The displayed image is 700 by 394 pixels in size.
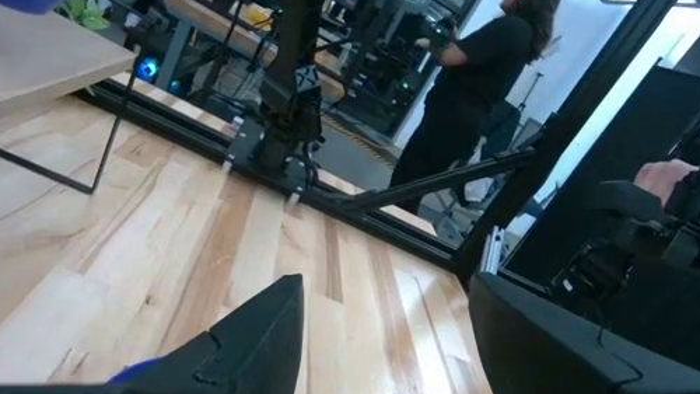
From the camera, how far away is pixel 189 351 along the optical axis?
66mm

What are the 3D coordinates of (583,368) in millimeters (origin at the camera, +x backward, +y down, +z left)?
(-63, 24, -33)

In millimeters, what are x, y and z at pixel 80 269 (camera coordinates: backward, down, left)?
(-367, 60, 221)

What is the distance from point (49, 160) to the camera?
47.6 centimetres

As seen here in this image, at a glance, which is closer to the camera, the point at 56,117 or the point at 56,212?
the point at 56,212

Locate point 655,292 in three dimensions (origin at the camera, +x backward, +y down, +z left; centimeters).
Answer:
(-217.2, 46.5, -149.3)

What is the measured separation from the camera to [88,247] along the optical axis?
395 millimetres

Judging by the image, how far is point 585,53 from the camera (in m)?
3.835

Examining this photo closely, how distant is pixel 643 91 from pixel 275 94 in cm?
291.1

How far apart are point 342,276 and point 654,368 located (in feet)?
1.719

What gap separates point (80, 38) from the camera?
0.374 meters

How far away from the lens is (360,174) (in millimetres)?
3508

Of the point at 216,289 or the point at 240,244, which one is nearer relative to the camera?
the point at 216,289

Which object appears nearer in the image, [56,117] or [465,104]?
[56,117]

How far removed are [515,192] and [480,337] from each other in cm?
67.4

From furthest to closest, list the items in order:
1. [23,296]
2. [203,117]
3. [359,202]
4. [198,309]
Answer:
[203,117] > [359,202] > [198,309] > [23,296]

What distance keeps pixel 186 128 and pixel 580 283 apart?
752 millimetres

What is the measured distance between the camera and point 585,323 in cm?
7.7

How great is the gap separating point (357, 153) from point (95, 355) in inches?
127.60

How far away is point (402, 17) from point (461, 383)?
10.775 ft

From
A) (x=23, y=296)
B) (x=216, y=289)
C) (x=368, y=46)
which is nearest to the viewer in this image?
(x=23, y=296)

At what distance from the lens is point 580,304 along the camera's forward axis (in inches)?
33.09

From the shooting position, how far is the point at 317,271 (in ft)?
1.835
